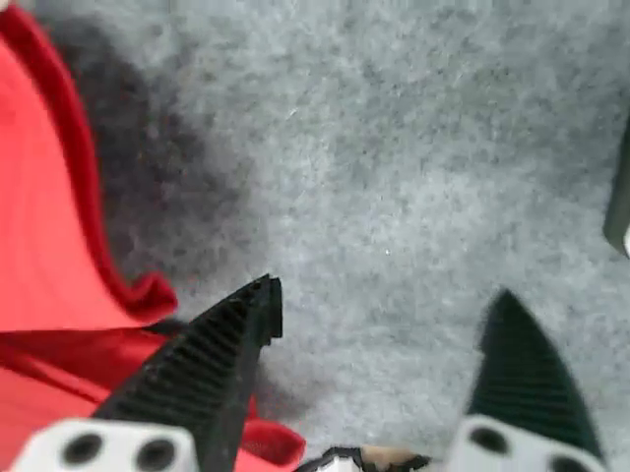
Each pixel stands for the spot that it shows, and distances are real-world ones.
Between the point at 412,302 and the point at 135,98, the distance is 120 mm.
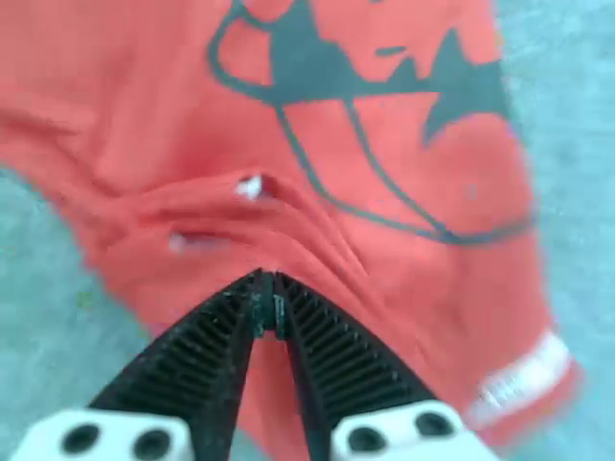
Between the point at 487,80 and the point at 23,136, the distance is 139 mm.
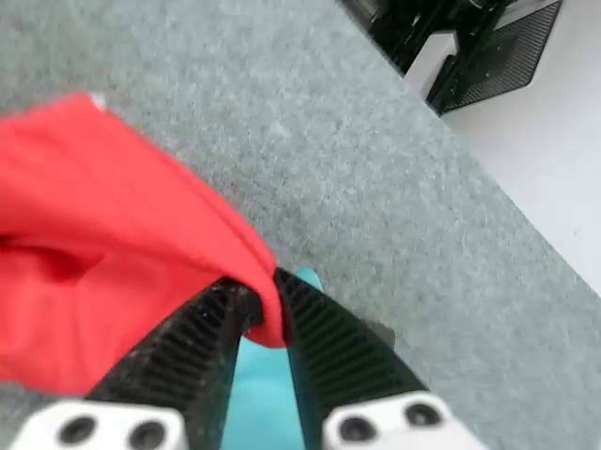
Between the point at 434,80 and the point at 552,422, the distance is 849 mm.
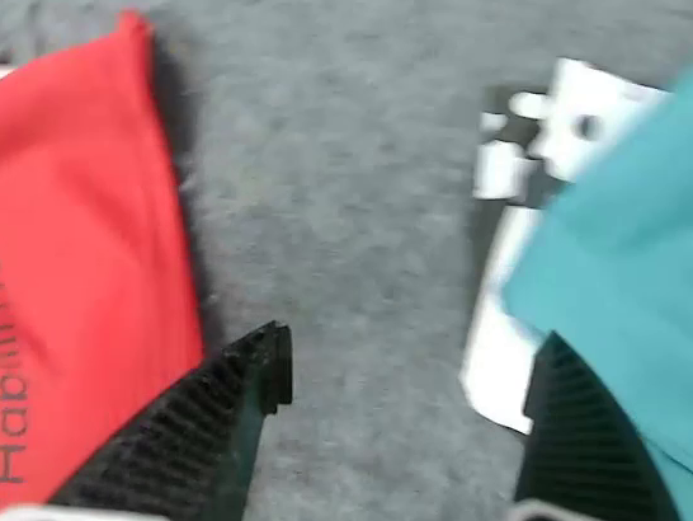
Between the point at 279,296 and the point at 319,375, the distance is 40 mm.
